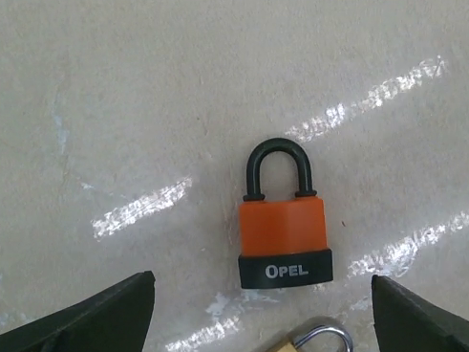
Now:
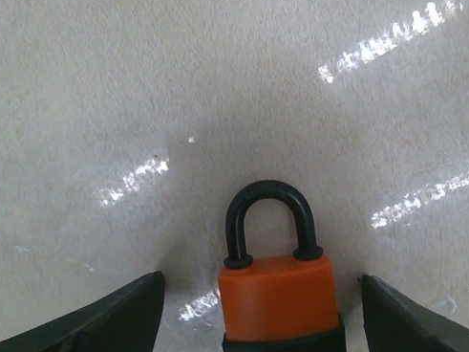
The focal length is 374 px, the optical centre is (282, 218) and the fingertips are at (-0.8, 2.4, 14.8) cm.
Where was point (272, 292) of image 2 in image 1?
[278, 217]
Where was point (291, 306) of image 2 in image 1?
[292, 228]
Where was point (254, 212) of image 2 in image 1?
[267, 164]
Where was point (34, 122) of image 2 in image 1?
[113, 89]
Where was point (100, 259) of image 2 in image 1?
[147, 197]
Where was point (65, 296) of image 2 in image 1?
[116, 226]
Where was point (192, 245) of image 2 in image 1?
[218, 188]
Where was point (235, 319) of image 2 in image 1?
[249, 239]
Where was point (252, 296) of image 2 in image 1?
[263, 220]
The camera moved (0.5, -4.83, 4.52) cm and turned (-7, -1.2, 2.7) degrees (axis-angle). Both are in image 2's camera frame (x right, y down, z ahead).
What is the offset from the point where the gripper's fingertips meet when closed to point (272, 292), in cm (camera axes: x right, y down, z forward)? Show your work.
Match in image 1: (278, 217)
Lens distortion: small
With the camera's turn undone = (278, 217) rotated by (7, 1.2, -2.7) degrees = (285, 171)
Parallax in y = 171 − 292 = -121 px
Pixels from centre = 171 − 218 = -47 px
Depth = (focal length × move down − pixels from centre × move ahead) / parallax = (374 × (-4.83) − (-47) × 4.52) / (-121) = (-1806.42 − (-212.44)) / (-121) = -1593.98 / (-121) = 13.2 cm
Right of the camera = (x − centre x) × depth / focal length = (272 − 282) × 13.2 / 374 = -0.4 cm
Down from the camera = (y − centre y) × depth / focal length = (292 − 218) × 13.2 / 374 = 2.6 cm
Offset = (right, down, depth) − fingertips = (-0.4, 2.6, 13.2) − (-0.8, 2.4, 14.8) = (0.4, 0.2, -1.6) cm
Between the fingers? maybe
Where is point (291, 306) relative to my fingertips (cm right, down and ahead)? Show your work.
Match in image 1: (292, 228)
Lens distortion: small
With the camera's turn undone = (292, 228) rotated by (7, 1.2, -2.7) degrees = (299, 182)
Parallax in y = 182 − 306 = -124 px
Pixels from centre = 182 − 218 = -36 px
Depth = (focal length × move down − pixels from centre × move ahead) / parallax = (374 × (-4.83) − (-36) × 4.52) / (-124) = (-1806.42 − (-162.72)) / (-124) = -1643.7 / (-124) = 13.3 cm
Right of the camera = (x − centre x) × depth / focal length = (291 − 282) × 13.3 / 374 = 0.3 cm
Down from the camera = (y − centre y) × depth / focal length = (306 − 218) × 13.3 / 374 = 3.1 cm
Offset = (right, down, depth) − fingertips = (0.3, 3.1, 13.3) − (-0.8, 2.4, 14.8) = (1.1, 0.7, -1.5) cm
Between the fingers? yes
